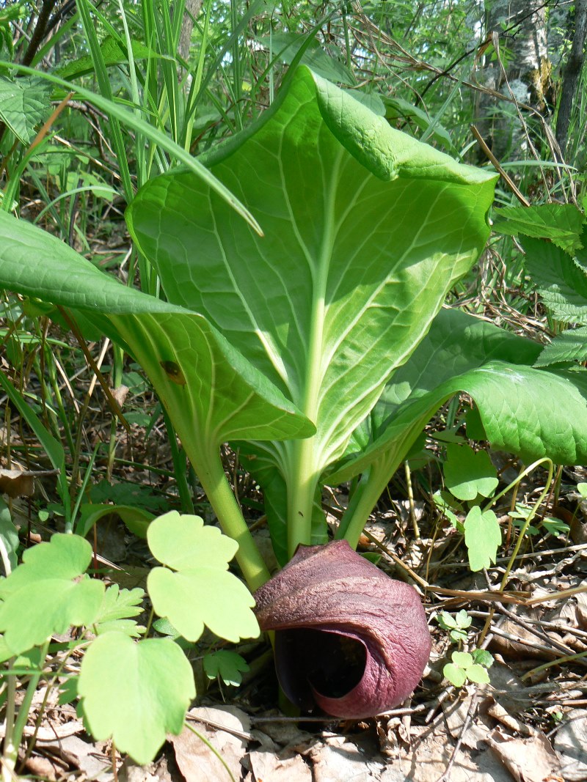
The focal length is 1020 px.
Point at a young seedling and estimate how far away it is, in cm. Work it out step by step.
Position in the image: (469, 667)
Endpoints: (444, 673), (492, 662)
Apparent span = √((492 - 444)² + (673 - 662)²) = 49 px
Real span ≈ 2.3 cm
Depth = focal length · real span / apparent span = 1020 · 2.3 / 49 = 47.9 cm
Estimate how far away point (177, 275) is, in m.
0.487
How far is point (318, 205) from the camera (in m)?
0.485
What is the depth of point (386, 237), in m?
0.501
